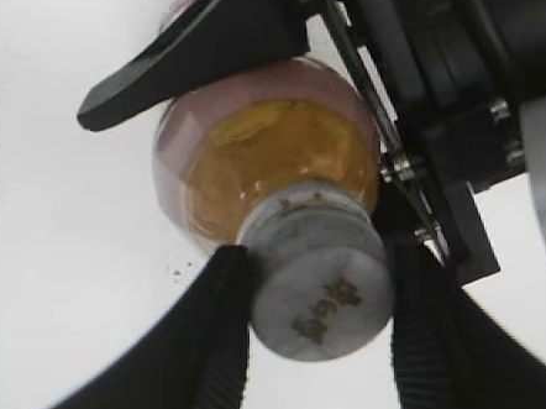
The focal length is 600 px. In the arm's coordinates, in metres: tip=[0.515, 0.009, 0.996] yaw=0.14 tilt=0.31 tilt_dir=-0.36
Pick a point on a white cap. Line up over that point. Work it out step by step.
White cap: at (321, 292)
Going straight down, the gripper lands at: (324, 295)
Error right in the image ≈ -0.001 m
Error up in the image ≈ 0.005 m
Image right, in the arm's axes = (cos(yaw), sin(yaw)) = (cos(0.14), sin(0.14)) = (0.990, 0.140)
Image up, in the arm's axes = (-sin(yaw), cos(yaw)) = (-0.140, 0.990)
Move = error right × image right + error up × image up = -0.001 × (0.990, 0.140) + 0.005 × (-0.140, 0.990) = (-0.002, 0.005) m
New position = tip + move = (0.515, 0.009) + (-0.002, 0.005) = (0.513, 0.014) m
Distance to move = √((-0.002)² + 0.005²) = 0.005 m
Already lined up (within 0.02 m)? 0.005 < 0.02, so yes
